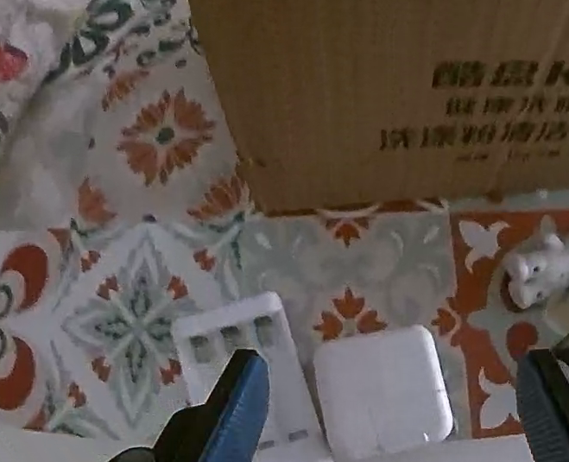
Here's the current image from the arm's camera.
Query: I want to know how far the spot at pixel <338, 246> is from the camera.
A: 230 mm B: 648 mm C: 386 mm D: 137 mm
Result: A
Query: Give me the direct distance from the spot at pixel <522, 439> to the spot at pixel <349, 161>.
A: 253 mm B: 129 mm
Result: B
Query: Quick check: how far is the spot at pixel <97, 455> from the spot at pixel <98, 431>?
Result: 11 mm
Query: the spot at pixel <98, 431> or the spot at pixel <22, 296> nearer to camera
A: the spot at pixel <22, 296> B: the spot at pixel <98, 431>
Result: B
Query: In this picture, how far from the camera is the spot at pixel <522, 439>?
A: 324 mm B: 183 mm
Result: B
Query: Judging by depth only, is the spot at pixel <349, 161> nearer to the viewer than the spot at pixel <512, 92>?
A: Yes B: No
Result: B
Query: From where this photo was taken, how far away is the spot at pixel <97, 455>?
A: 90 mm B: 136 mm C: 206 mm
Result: C
